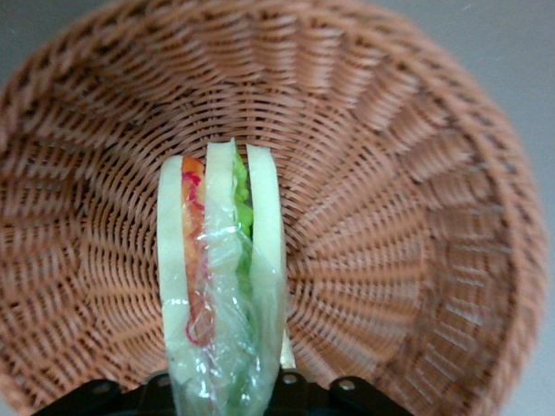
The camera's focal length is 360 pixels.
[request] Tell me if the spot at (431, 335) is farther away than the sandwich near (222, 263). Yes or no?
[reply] yes
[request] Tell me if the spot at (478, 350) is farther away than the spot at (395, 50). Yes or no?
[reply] yes
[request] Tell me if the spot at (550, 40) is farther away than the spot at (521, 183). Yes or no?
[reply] yes
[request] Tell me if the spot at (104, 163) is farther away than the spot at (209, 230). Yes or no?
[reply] yes
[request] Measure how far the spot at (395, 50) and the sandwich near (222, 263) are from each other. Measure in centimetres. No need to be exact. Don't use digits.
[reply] eleven centimetres
